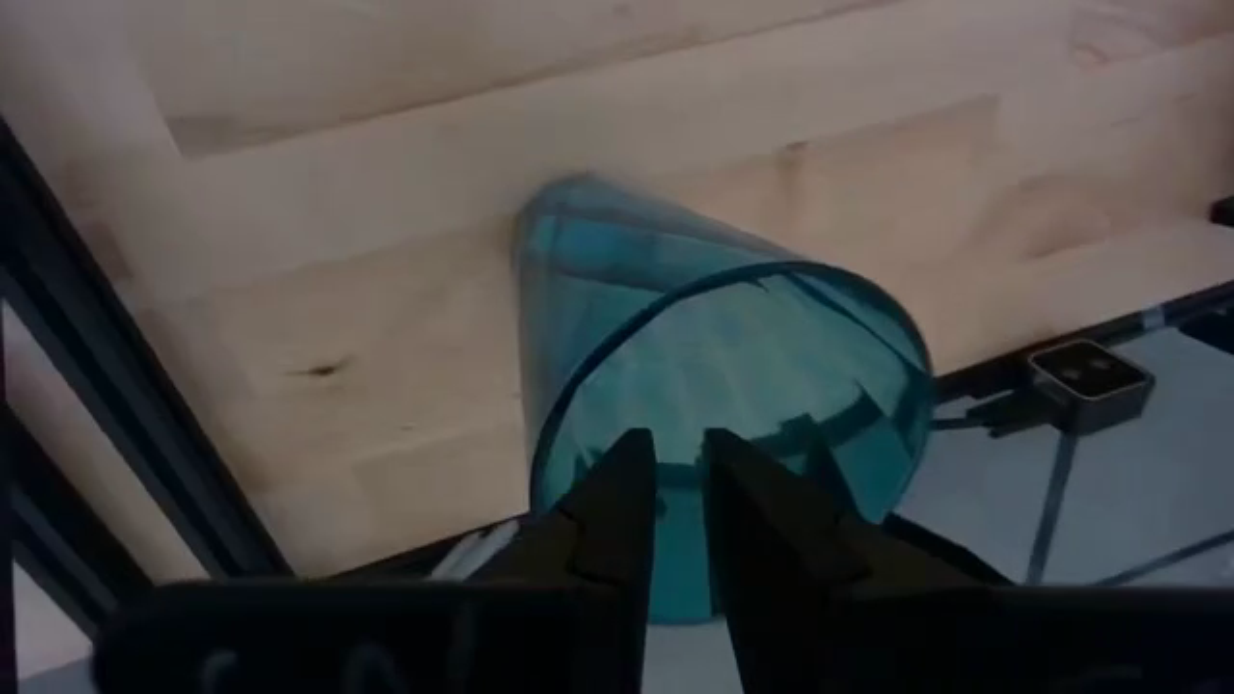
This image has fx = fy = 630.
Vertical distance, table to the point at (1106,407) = 55 millimeters
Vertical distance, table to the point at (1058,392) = 41 millimeters
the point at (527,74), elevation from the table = 0 millimeters
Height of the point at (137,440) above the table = 18 millimeters
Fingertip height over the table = 173 millimeters
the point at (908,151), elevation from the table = 0 millimeters
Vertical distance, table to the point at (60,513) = 17 millimeters
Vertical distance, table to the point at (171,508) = 17 millimeters
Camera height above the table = 254 millimeters
